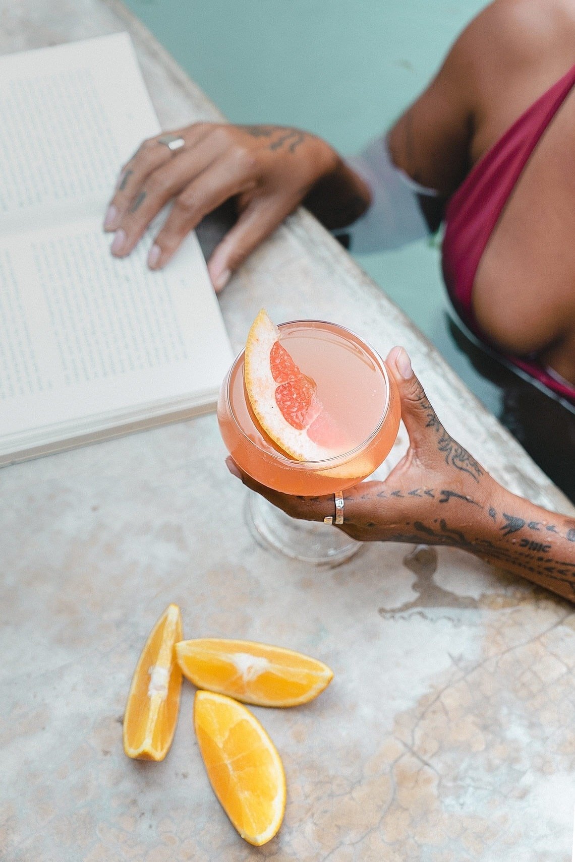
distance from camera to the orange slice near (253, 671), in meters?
0.532 m
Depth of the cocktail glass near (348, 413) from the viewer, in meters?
0.493 m
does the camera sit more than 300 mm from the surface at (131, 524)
yes
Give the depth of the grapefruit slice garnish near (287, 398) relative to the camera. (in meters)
0.472 m
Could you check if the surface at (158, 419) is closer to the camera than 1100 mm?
yes
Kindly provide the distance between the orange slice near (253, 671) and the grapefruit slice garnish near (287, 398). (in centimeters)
15.6 cm
